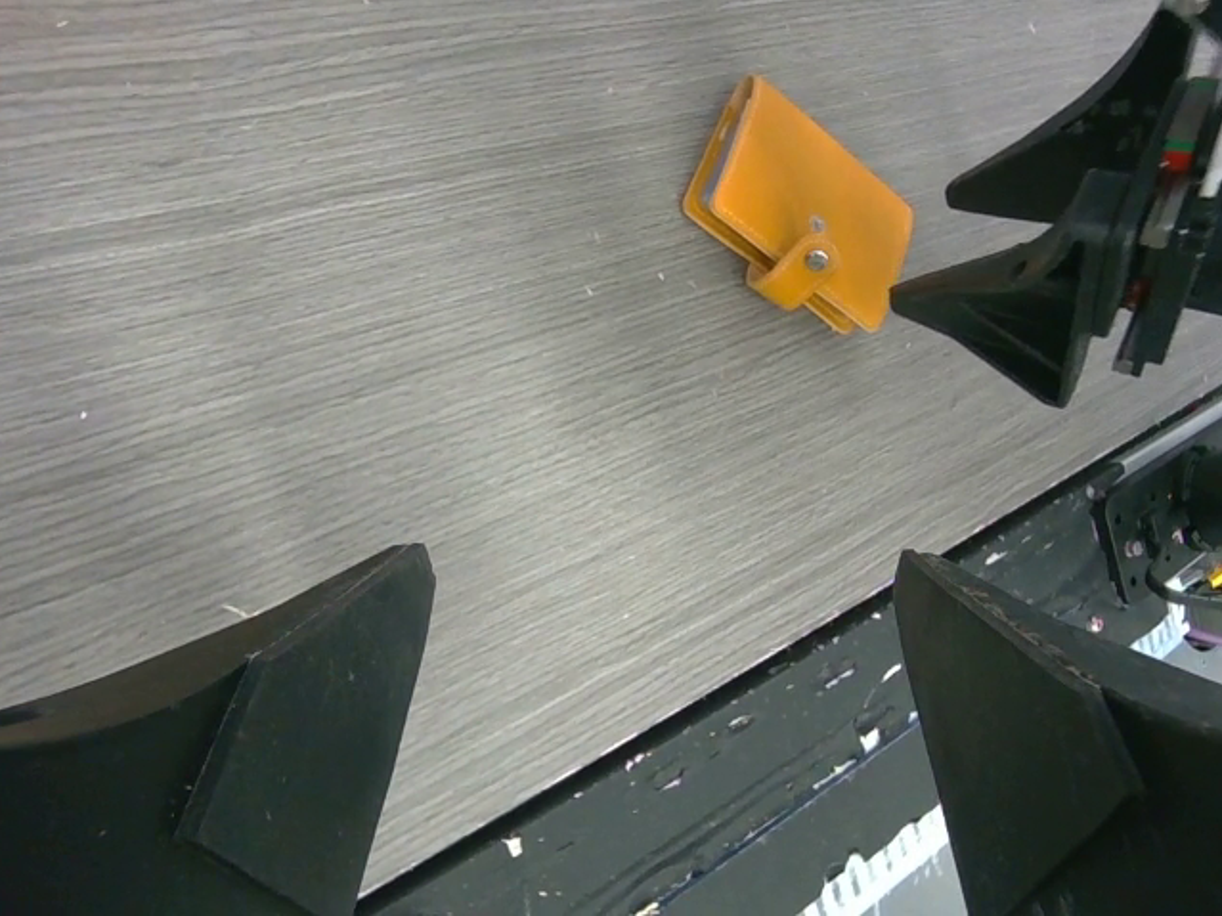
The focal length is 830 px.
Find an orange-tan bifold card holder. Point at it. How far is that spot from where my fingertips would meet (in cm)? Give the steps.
Where the fingertips would meet: pixel (657, 561), depth ≈ 14.9 cm
Orange-tan bifold card holder: pixel (790, 199), depth ≈ 35.5 cm
Ahead = object depth − fingertip depth = 35.5 − 14.9 = 20.6 cm
Right of the fingertips ≈ 5.3 cm
Down from the fingertips ≈ -13.0 cm
Total distance = √(ahead² + right² + down²) = √(20.6² + 5.3² + (-13.0)²) = 24.9 cm
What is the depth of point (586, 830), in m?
0.319
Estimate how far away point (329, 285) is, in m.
0.280
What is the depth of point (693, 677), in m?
0.347
